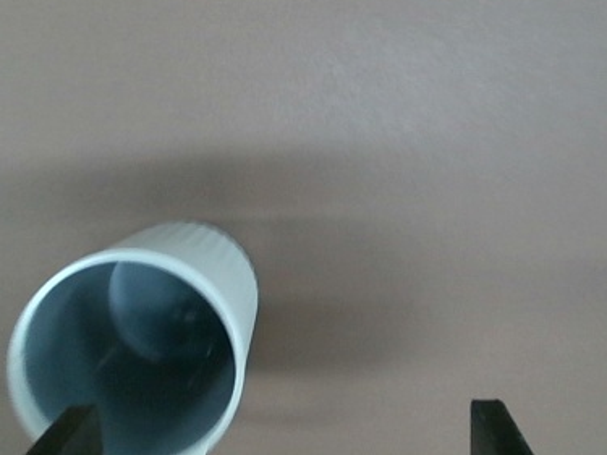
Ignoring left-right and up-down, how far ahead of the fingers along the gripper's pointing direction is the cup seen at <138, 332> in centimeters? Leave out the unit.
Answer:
14.8
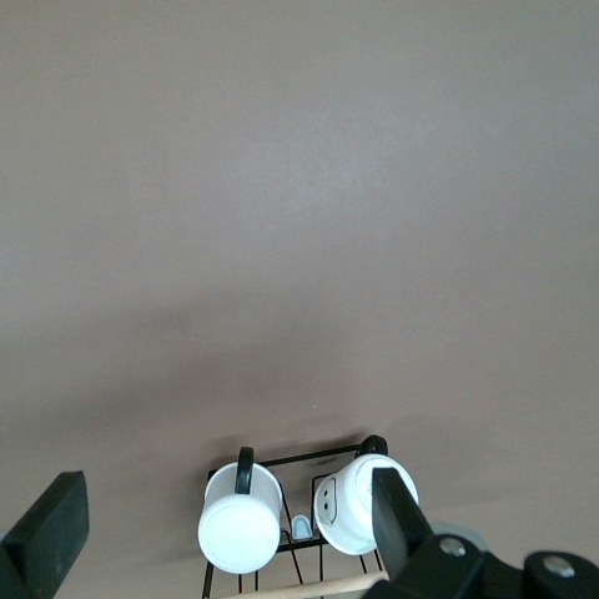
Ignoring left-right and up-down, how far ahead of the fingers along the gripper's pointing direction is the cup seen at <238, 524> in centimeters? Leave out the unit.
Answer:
31.4
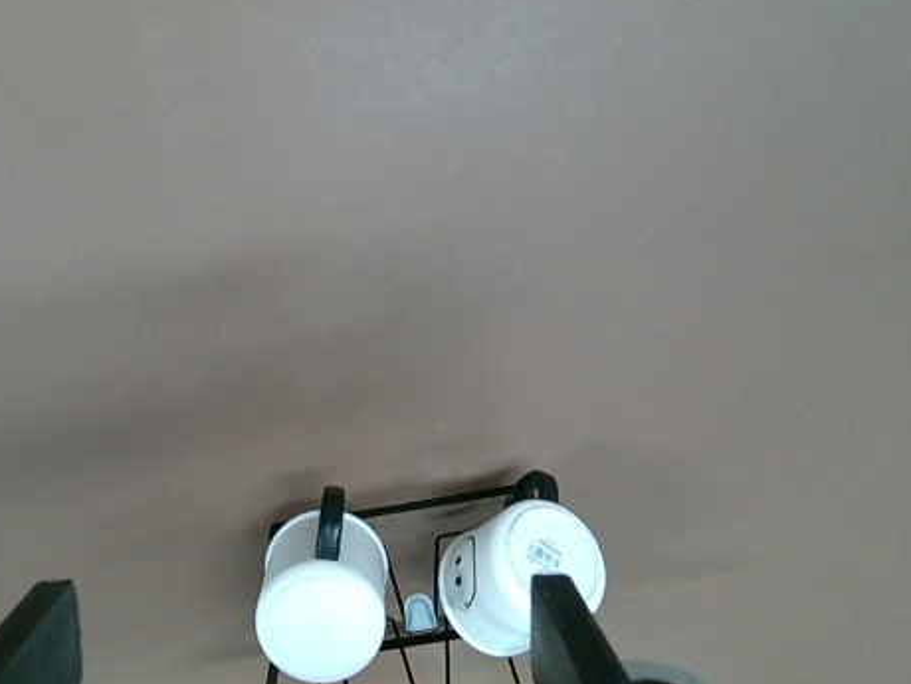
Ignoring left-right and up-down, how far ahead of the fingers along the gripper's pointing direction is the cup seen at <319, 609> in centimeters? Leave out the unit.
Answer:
31.9
